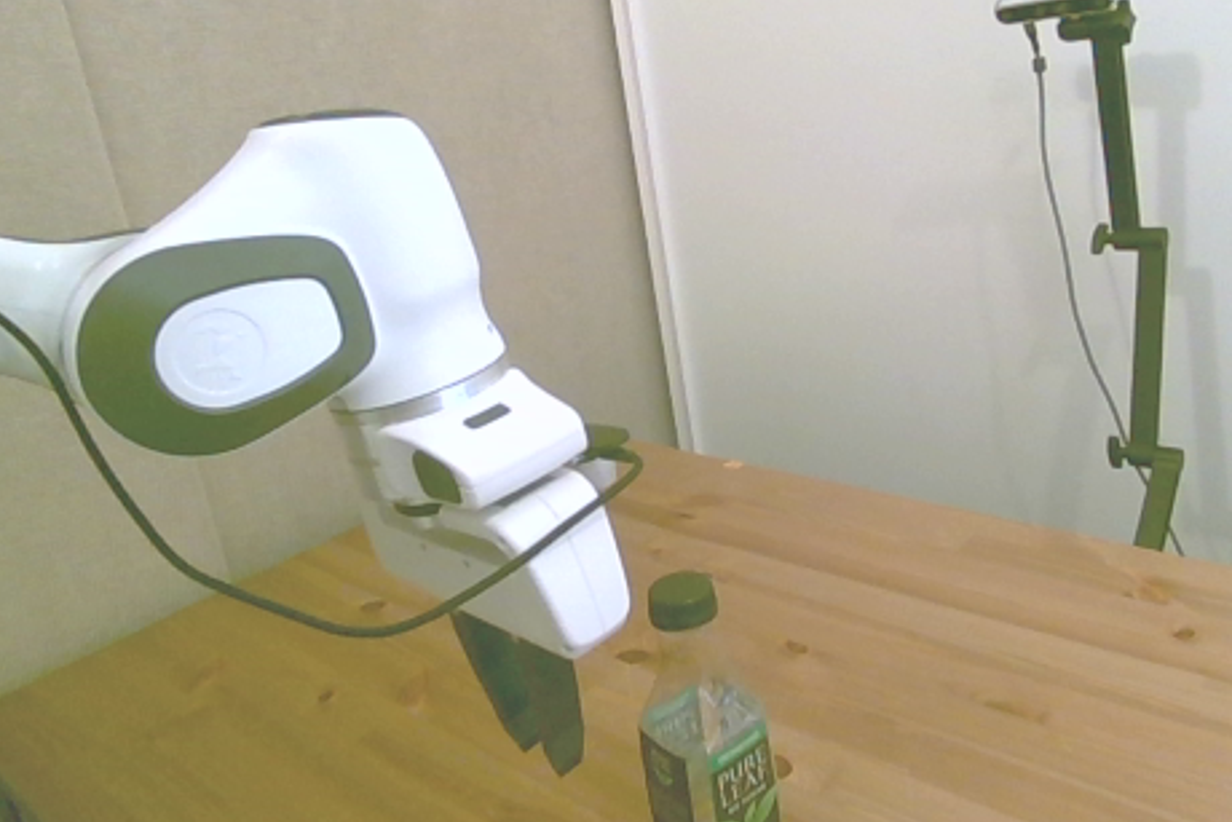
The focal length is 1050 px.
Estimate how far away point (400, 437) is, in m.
0.47
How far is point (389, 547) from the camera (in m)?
0.58
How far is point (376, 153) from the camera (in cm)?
46.0
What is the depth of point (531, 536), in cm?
45.3
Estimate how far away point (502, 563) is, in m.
0.48
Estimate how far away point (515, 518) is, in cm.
45.4
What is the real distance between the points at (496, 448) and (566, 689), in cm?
15.4
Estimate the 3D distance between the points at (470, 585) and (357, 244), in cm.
17.9
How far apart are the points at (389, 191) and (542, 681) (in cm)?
25.0
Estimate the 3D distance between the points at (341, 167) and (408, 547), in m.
0.22
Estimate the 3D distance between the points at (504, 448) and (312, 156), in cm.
14.9
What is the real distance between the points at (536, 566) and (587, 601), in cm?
3.0
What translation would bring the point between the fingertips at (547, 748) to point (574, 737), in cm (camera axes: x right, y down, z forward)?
1.8, -1.6, -2.6
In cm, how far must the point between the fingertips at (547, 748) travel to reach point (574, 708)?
4.8
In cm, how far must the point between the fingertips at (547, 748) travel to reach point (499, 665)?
5.1
